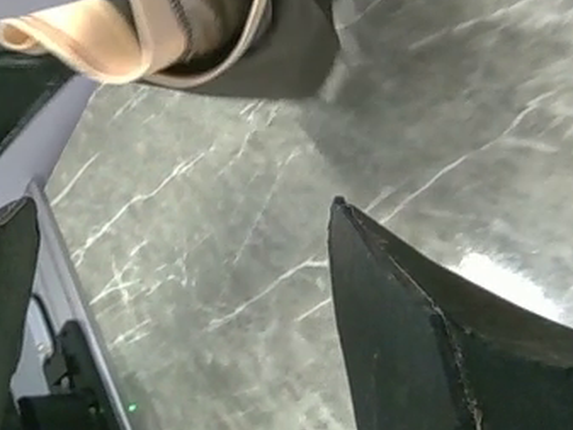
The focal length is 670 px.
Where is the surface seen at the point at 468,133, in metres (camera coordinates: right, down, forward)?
(0.098, -0.045, 0.375)

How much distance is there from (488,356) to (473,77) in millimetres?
326

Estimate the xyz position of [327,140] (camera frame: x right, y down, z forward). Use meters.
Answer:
(0.026, -0.050, 0.443)

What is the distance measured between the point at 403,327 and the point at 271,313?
371mm

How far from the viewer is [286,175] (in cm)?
46.5

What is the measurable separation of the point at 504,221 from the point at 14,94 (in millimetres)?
250

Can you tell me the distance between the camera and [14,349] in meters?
0.129

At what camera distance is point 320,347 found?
42.9cm

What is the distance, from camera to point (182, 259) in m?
0.536

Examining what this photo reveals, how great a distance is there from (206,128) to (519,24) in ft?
0.845

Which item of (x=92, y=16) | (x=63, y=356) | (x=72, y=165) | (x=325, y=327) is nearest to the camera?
(x=92, y=16)

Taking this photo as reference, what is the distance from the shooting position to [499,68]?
1.198 ft

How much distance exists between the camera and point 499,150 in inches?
14.23

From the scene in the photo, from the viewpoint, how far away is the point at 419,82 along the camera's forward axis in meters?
0.399

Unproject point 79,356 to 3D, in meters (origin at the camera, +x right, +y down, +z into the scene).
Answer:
(-0.190, 0.129, 0.613)

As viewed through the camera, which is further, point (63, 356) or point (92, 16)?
point (63, 356)

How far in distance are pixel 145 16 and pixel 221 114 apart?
0.931 feet

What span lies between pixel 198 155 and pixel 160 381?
0.595 feet

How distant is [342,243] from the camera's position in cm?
13.4

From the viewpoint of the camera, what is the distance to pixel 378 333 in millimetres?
110

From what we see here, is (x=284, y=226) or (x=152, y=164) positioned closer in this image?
(x=284, y=226)

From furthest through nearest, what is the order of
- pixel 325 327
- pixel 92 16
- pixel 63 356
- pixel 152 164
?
pixel 63 356 > pixel 152 164 > pixel 325 327 > pixel 92 16

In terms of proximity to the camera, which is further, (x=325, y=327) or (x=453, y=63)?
(x=325, y=327)
